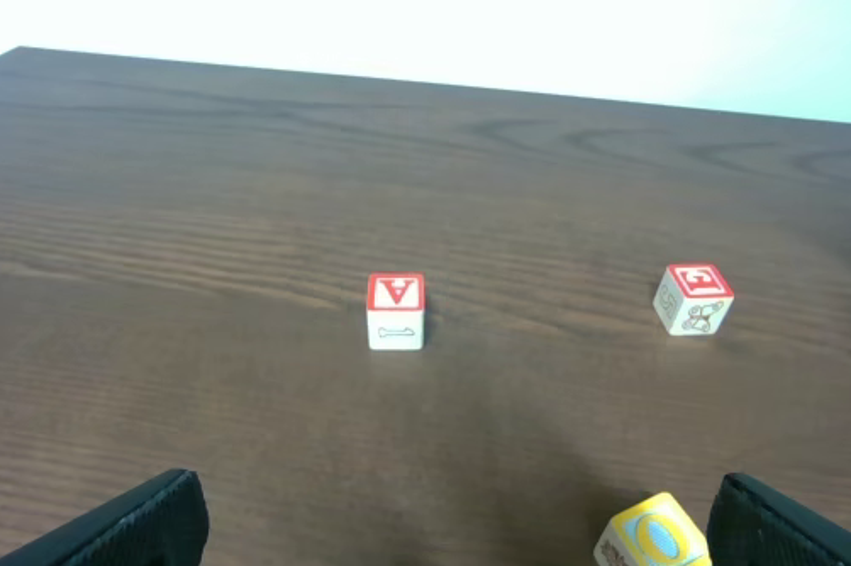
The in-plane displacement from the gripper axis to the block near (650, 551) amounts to 7 cm to the right and 10 cm down.
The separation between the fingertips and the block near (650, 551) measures 14 cm.
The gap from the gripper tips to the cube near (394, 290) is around 21 cm.
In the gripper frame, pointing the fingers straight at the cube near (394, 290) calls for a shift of 3 cm to the left and 5 cm down.
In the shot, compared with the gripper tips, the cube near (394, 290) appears higher.
